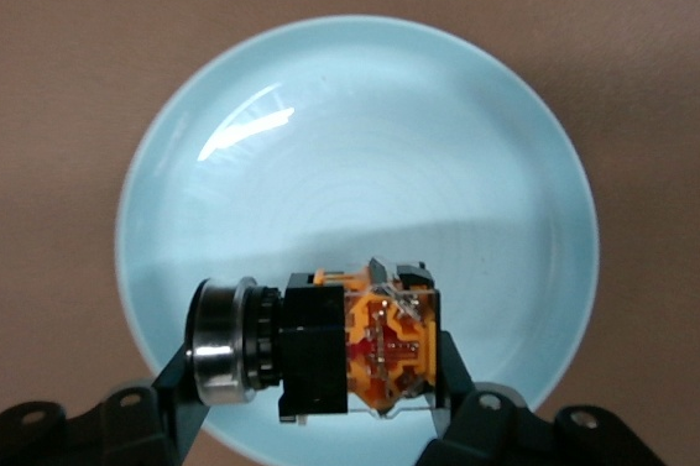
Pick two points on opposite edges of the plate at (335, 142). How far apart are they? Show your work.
Actual span ≈ 18.1 cm
Opposite edges: (126, 180), (596, 225)
Span in the image = sqrt((596 - 126)^2 + (225 - 180)^2) = 472 px
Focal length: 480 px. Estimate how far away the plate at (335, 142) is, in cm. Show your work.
Distance from the camera = focal length * actual span / span in the image = 480 * 18.1 / 472 = 18.4 cm
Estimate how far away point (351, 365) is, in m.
0.13
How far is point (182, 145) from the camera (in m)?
0.19
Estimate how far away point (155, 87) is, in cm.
19.9
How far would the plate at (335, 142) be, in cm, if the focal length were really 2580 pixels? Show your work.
Distance from the camera = focal length * actual span / span in the image = 2580 * 18.1 / 472 = 98.9 cm
